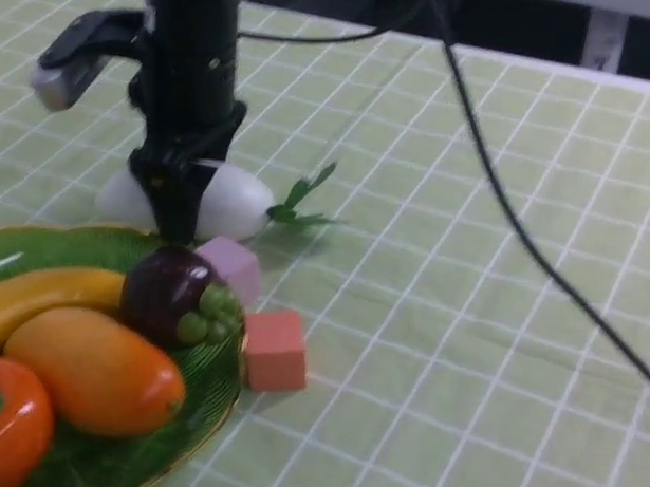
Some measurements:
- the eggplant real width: 56 mm
